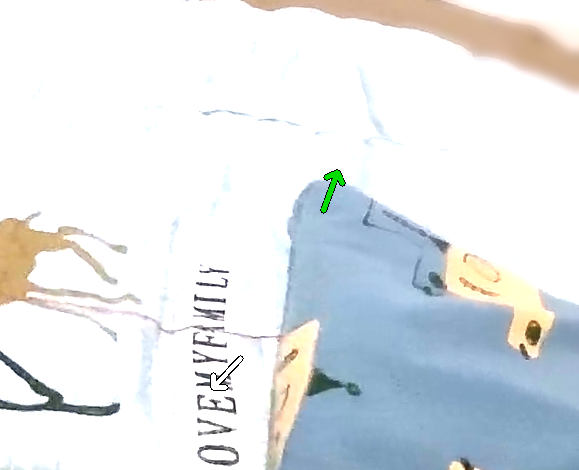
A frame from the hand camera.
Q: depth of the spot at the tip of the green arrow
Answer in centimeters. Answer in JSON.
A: {"answer_cm": 36.0}
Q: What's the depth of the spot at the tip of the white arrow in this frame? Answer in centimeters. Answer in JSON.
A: {"answer_cm": 19.2}
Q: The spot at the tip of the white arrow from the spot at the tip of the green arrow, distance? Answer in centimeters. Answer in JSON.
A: {"answer_cm": 19.3}
